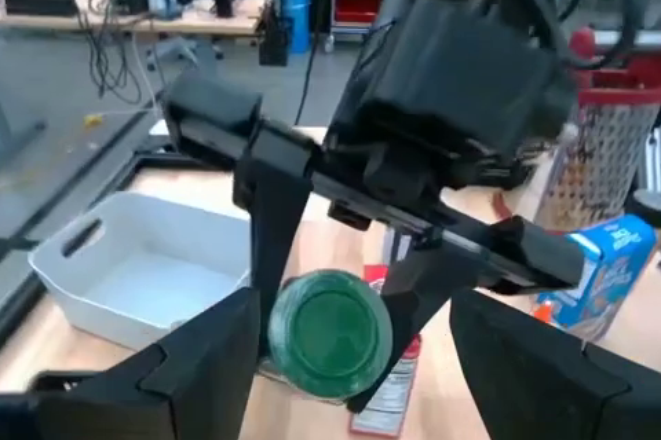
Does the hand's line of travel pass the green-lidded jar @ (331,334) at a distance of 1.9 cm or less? No
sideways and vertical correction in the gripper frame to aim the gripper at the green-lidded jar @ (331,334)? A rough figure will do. Left: 1 cm and down: 3 cm
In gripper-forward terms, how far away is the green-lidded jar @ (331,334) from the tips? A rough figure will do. 4 cm
